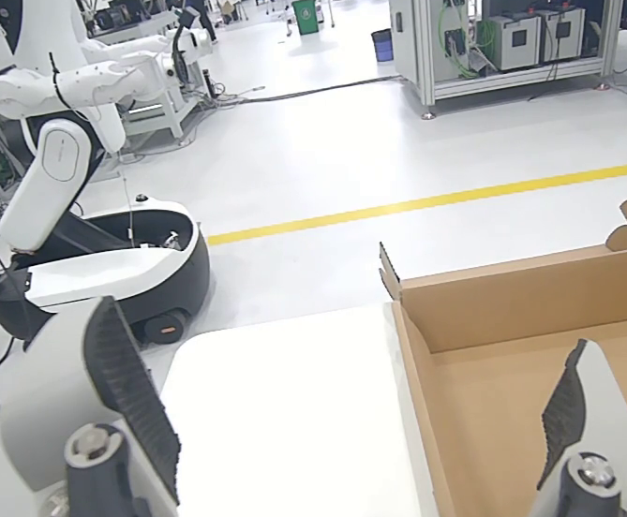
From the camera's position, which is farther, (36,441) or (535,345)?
(535,345)

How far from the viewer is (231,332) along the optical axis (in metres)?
0.491

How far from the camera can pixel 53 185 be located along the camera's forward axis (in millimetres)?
1421

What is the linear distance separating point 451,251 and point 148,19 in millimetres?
3292

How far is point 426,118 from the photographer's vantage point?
293.2 cm

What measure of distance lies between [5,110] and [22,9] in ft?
0.852

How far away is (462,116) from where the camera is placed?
2.831 meters

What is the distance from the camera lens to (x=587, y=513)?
65 millimetres

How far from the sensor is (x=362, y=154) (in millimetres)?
2691

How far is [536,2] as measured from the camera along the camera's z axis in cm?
302.8

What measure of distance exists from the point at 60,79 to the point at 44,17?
21.6 cm

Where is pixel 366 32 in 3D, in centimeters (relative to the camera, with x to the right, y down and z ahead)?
(57.0, -238.1, 501.7)

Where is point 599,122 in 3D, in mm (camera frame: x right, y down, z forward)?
(1560, -753, 2426)

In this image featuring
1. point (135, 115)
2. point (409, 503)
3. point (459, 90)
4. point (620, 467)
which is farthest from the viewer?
point (135, 115)

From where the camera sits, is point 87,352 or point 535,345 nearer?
point 87,352

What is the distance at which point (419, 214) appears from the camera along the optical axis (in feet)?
6.630

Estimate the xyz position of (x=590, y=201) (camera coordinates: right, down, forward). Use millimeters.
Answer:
(1160, -244, 1830)

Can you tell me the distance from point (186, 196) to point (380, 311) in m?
2.419

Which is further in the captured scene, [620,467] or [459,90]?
[459,90]

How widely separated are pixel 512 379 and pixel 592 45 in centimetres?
336.2

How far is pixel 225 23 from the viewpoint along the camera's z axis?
6.695 m

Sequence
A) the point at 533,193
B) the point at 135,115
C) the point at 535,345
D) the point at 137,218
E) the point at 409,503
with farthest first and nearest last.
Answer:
the point at 135,115, the point at 533,193, the point at 137,218, the point at 535,345, the point at 409,503

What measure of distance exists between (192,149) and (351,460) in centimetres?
329.5
